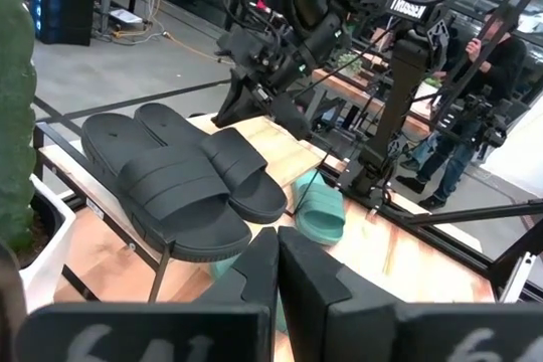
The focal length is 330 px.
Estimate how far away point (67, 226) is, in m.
0.302
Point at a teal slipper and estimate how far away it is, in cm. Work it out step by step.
Pixel: (320, 217)
Edges: (297, 210), (342, 205)
Size in the image = sqrt((342 - 297)**2 + (210 - 205)**2) = 45 px
True size ~ 9.7 cm
Depth = focal length * true size / size in the image = 330 * 9.7 / 45 = 71.1 cm
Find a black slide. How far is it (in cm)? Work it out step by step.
Pixel: (170, 182)
Edges: (125, 211), (207, 157)
Size in the image = sqrt((207 - 125)**2 + (211 - 157)**2) = 98 px
True size ~ 9.7 cm
Depth = focal length * true size / size in the image = 330 * 9.7 / 98 = 32.7 cm
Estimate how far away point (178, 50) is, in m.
4.010
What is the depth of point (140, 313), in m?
0.034
